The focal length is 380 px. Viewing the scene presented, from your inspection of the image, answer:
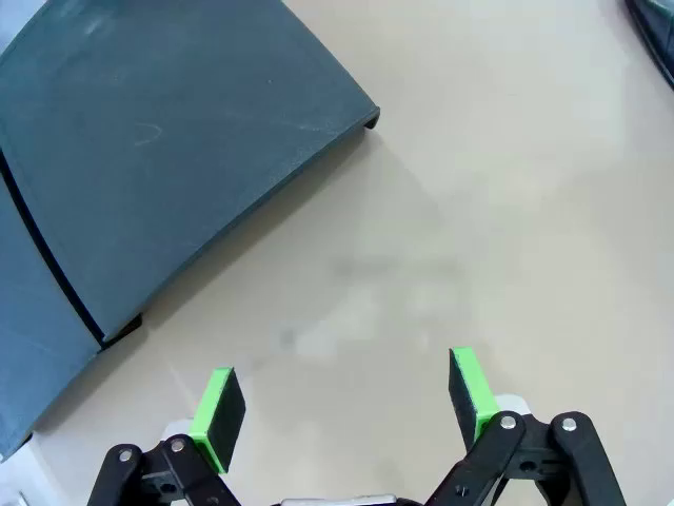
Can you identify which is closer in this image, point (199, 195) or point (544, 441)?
point (544, 441)

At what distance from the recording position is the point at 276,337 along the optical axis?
9.95 inches

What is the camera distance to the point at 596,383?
214mm

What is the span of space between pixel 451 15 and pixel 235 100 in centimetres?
19.4

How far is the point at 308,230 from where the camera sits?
0.841 ft

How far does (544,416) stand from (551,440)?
6.59 inches

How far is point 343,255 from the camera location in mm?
251

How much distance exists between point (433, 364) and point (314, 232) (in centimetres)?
11.7

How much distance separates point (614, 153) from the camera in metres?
0.225

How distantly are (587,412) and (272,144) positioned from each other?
0.881ft

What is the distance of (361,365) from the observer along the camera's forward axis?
0.242 m

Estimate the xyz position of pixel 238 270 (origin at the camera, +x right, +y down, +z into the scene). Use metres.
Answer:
(-0.070, 0.008, 0.262)

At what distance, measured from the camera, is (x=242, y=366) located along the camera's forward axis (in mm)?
255

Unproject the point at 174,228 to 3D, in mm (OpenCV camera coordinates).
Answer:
(-91, -17, 199)

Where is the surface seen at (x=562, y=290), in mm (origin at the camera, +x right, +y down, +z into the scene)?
(149, 21, 225)

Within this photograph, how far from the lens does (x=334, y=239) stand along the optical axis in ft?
0.829

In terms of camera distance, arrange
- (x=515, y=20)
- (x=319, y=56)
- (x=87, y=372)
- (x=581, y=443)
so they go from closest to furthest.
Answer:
(x=581, y=443), (x=319, y=56), (x=515, y=20), (x=87, y=372)

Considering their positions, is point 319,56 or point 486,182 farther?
point 486,182

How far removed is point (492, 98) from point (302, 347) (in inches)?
8.68

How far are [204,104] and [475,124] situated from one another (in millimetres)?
178

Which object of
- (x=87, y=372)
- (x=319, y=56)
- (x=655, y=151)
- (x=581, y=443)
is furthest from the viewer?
(x=87, y=372)

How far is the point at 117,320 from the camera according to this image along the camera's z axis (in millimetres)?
205

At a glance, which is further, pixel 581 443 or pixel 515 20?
pixel 515 20
